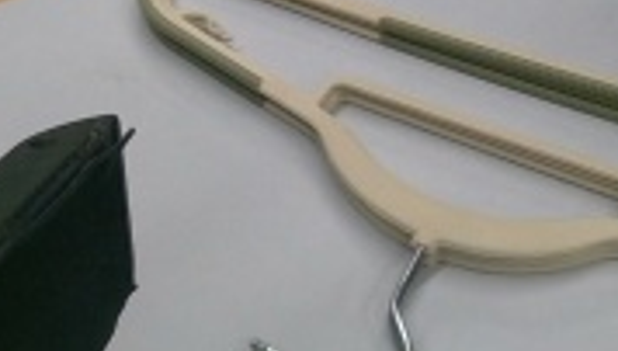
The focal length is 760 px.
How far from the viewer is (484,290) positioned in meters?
0.286

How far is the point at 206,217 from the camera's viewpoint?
312 mm

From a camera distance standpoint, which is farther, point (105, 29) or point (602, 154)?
point (105, 29)

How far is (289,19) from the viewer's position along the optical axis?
15.84 inches

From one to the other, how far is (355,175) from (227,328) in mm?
84

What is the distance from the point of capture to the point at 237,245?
11.90 inches

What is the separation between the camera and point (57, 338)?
3.10 inches

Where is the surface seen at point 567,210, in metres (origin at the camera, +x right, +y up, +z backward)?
(0.108, -0.014, -0.311)

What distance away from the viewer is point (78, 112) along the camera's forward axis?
0.354 metres

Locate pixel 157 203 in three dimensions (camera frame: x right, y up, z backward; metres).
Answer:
(-0.062, -0.011, -0.317)

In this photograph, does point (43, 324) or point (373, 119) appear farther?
point (373, 119)

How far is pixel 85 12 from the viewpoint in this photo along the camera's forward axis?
407 millimetres

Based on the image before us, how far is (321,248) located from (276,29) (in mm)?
144

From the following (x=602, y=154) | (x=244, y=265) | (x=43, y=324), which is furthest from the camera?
(x=602, y=154)

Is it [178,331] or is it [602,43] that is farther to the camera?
[602,43]

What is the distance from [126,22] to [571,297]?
26.1 centimetres

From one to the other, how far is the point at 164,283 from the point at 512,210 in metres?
0.142

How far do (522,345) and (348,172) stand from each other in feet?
0.327

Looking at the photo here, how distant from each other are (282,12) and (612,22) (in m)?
0.182

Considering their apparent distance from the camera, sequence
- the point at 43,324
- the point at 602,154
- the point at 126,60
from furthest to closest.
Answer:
1. the point at 126,60
2. the point at 602,154
3. the point at 43,324

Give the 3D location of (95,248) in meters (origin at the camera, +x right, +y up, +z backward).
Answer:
(-0.023, -0.008, -0.085)

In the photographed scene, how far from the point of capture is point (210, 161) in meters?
0.333

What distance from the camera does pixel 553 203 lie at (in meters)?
0.314
